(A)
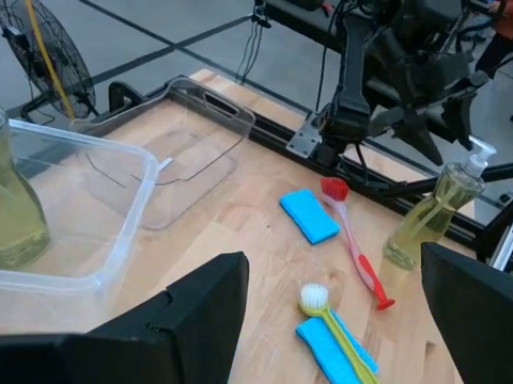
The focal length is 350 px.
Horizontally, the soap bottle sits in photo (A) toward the right.
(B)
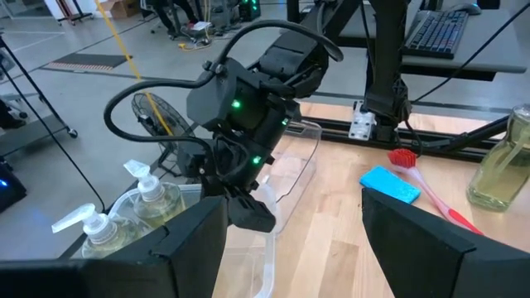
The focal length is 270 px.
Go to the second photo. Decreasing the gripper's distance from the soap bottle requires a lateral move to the left.
